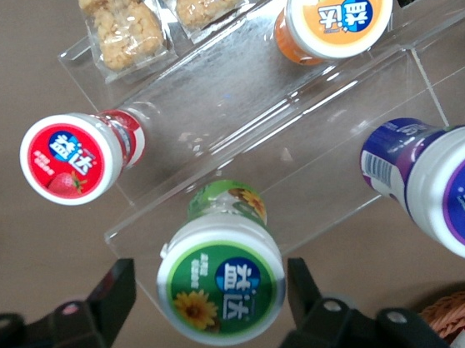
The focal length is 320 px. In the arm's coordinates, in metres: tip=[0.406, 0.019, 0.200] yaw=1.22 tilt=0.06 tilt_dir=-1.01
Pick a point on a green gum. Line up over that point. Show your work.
Green gum: pixel (222, 286)
Going straight down, the gripper lands at: (213, 266)
Error right in the image ≈ 0.006 m
Error up in the image ≈ 0.003 m
Image right, in the arm's axes = (cos(yaw), sin(yaw)) = (cos(1.22), sin(1.22)) = (0.344, 0.939)
Image up, in the arm's axes = (-sin(yaw), cos(yaw)) = (-0.939, 0.344)
Move = error right * image right + error up * image up = 0.006 * (0.344, 0.939) + 0.003 * (-0.939, 0.344) = (-0.001, 0.007) m
Target = tip + move = (0.406, 0.019) + (-0.001, 0.007) = (0.405, 0.026) m
Distance to move = sqrt((-0.001)^2 + 0.007^2) = 0.007 m
Lined up before the move (within 0.02 m)? 0.007 < 0.02, so yes
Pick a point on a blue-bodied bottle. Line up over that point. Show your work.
Blue-bodied bottle: pixel (443, 185)
Going straight down, the gripper lands at: (213, 266)
Error right in the image ≈ 0.093 m
Error up in the image ≈ 0.045 m
Image right, in the arm's axes = (cos(yaw), sin(yaw)) = (cos(1.22), sin(1.22)) = (0.344, 0.939)
Image up, in the arm's axes = (-sin(yaw), cos(yaw)) = (-0.939, 0.344)
Move = error right * image right + error up * image up = 0.093 * (0.344, 0.939) + 0.045 * (-0.939, 0.344) = (-0.010, 0.103) m
Target = tip + move = (0.406, 0.019) + (-0.010, 0.103) = (0.396, 0.122) m
Distance to move = sqrt((-0.010)^2 + 0.103^2) = 0.103 m
Lined up before the move (within 0.02 m)? 0.103 >= 0.02, so no
